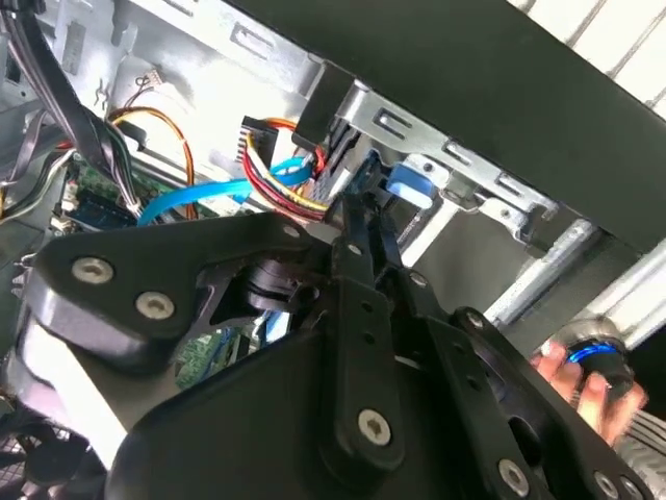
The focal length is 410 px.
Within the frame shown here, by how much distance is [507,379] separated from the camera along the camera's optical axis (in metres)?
0.104

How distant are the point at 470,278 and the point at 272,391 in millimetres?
179

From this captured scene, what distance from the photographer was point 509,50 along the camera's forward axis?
0.111 metres

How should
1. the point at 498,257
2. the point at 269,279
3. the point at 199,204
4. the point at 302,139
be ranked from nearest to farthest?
the point at 269,279
the point at 302,139
the point at 498,257
the point at 199,204

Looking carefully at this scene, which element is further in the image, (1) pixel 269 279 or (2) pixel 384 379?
(1) pixel 269 279

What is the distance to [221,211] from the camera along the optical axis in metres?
0.267

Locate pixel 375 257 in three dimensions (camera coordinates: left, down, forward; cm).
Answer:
(-1.5, 0.3, 13.9)

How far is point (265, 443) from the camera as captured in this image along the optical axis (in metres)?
0.060

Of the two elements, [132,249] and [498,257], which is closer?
[132,249]

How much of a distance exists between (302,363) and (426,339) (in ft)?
0.110

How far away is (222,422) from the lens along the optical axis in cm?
6.0

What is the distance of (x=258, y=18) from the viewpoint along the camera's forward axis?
10.7 cm

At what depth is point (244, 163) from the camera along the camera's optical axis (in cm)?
16.0

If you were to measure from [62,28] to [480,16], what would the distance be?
211mm

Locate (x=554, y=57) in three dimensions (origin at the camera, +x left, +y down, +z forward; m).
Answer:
(-0.061, -0.052, 0.111)

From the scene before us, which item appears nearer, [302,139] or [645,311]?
[302,139]

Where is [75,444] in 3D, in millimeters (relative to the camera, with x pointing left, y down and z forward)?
(212, 163, 339)

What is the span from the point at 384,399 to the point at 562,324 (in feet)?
0.409

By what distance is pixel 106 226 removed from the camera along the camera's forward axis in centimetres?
28.9

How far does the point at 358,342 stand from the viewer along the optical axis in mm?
79

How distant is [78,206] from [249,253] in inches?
10.09

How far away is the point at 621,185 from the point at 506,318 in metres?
0.064

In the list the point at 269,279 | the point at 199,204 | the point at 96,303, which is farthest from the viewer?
the point at 199,204
